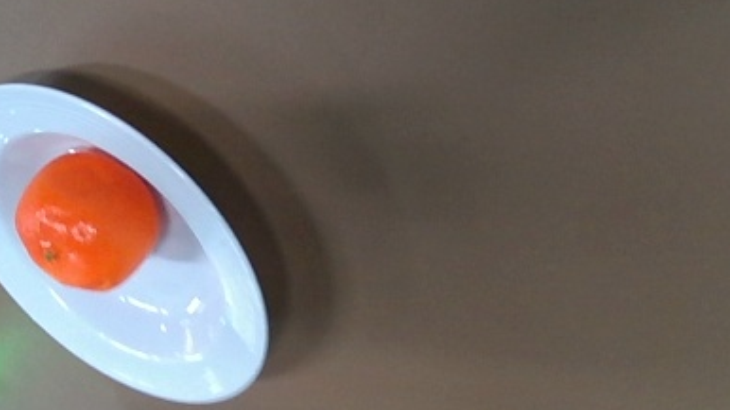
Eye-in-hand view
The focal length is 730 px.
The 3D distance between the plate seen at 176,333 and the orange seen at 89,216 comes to 4 inches.
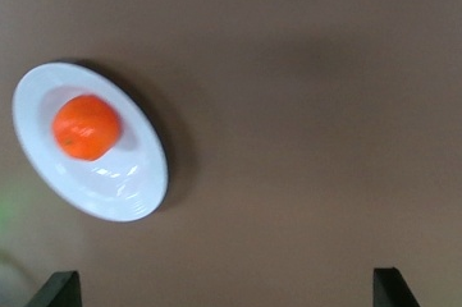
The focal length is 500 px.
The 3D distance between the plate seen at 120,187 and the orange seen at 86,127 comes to 5 inches.
